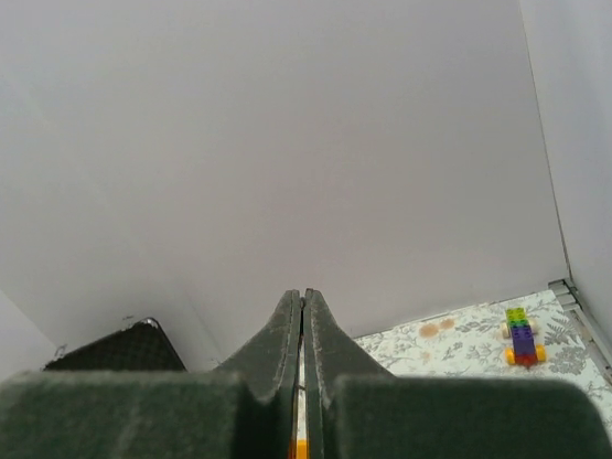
In the depth comparison of pixel 148,284 and pixel 345,49, the closer one is pixel 345,49.
Between pixel 206,416 and pixel 125,236, the more distant from the lens is pixel 125,236.
Checking pixel 600,162 against pixel 309,194, the one with less depth is pixel 600,162.
Measured point to point, pixel 206,416 and pixel 148,284 are 1.021 m apart.
